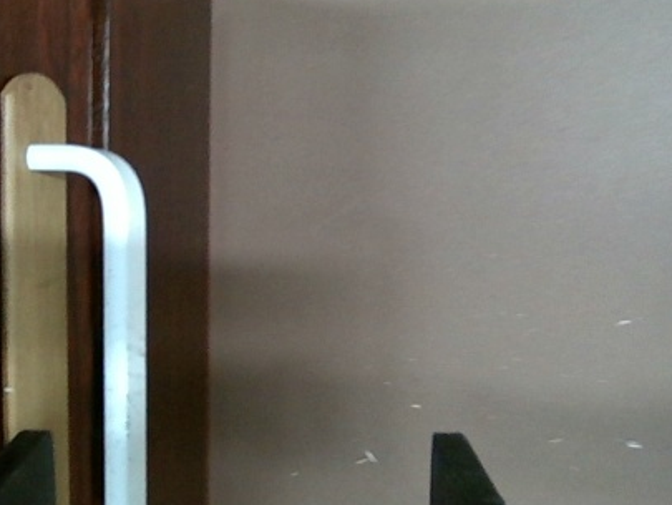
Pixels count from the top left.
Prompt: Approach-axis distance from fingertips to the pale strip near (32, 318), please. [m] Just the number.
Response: 0.018

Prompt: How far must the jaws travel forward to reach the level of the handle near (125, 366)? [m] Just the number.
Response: 0.013

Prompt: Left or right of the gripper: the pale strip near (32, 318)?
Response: left

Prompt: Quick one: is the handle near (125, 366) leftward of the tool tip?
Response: yes

